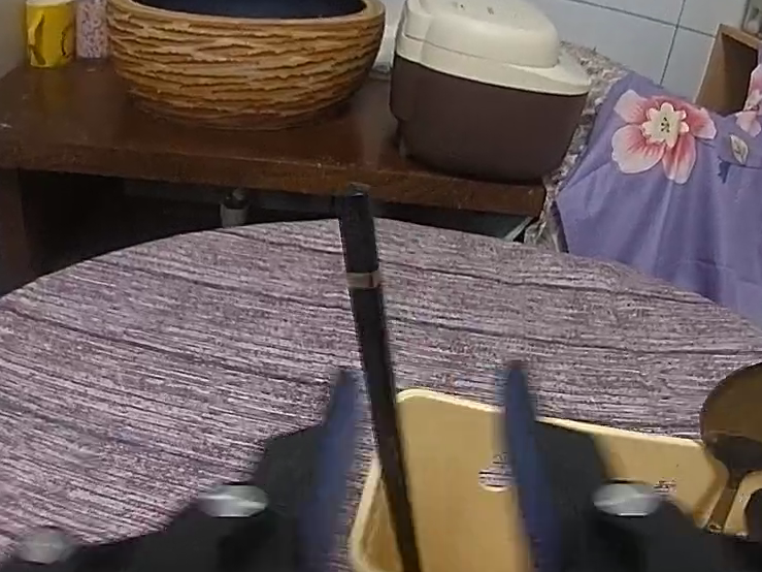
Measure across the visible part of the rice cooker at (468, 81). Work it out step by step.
True size ≈ 22.3 cm
Edges: (393, 62), (582, 110)
Size in pixels = sqrt((582 - 393)^2 + (110 - 62)^2) = 195 px
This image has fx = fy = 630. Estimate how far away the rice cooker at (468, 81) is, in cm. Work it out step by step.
Depth = focal length * true size / size in pixels = 630 * 22.3 / 195 = 72.0 cm
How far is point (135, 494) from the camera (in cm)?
29.4
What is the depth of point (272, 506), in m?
0.079
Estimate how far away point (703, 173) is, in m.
0.747
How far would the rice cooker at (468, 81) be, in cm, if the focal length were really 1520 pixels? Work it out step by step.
Depth = focal length * true size / size in pixels = 1520 * 22.3 / 195 = 173.8 cm
